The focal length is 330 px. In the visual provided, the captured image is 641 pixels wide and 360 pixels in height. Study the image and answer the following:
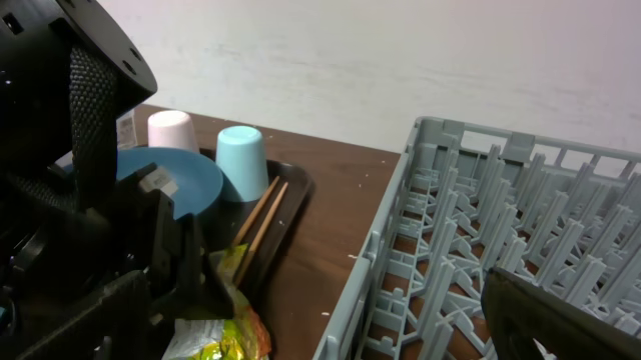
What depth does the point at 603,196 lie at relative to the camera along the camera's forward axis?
43.3 centimetres

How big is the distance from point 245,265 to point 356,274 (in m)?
0.156

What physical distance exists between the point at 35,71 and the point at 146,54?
70.5 cm

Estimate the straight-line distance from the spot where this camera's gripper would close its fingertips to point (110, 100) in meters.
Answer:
0.101

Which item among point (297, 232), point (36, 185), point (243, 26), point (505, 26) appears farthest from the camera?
point (243, 26)

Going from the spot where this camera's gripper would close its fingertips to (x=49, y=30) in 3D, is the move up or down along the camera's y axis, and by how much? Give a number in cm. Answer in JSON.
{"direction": "up", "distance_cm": 8.2}

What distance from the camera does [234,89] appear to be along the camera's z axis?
673 millimetres

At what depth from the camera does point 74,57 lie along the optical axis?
107mm

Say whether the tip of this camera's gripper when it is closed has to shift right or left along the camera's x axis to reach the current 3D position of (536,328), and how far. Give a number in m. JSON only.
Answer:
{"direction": "right", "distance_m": 0.049}

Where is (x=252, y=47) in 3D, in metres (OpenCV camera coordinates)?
(-0.123, -0.251, 0.619)

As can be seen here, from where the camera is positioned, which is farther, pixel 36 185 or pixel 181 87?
pixel 181 87

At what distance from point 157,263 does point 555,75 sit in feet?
1.906

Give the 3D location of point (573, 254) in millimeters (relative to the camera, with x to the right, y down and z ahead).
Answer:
(300, 89, 377)

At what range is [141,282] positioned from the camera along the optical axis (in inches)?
3.42

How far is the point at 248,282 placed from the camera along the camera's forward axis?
31.0 centimetres

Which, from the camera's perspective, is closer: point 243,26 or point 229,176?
point 229,176

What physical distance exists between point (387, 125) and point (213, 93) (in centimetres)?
37.2

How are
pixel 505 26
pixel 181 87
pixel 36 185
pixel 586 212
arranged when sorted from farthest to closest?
pixel 181 87
pixel 505 26
pixel 586 212
pixel 36 185

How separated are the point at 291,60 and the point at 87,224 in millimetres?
515

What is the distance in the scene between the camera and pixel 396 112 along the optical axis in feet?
1.926

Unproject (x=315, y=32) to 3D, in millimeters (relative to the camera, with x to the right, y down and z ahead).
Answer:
(-3, -257, 569)

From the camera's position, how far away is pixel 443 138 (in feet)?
1.602

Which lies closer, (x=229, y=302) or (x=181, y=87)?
(x=229, y=302)

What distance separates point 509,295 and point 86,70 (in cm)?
14.6

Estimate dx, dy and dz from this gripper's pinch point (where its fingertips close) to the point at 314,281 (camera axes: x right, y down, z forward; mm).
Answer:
(-2, 68, 230)

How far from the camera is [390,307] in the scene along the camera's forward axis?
28.5 centimetres

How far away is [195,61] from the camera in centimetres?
67.3
